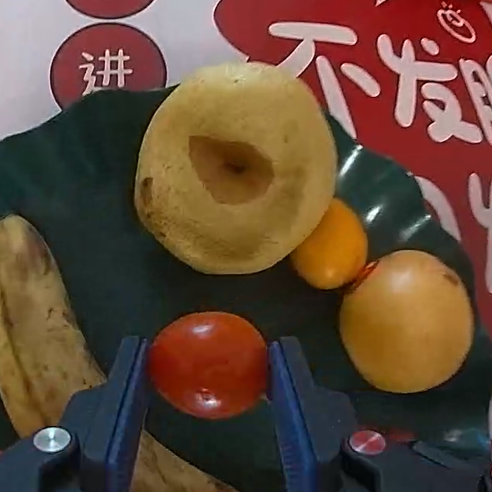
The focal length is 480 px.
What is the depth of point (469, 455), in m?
0.163
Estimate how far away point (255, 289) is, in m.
0.187
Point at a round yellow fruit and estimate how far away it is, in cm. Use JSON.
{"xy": [404, 323], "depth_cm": 14.9}
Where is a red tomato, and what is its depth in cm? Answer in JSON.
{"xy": [210, 358], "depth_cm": 11.4}
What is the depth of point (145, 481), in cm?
12.8
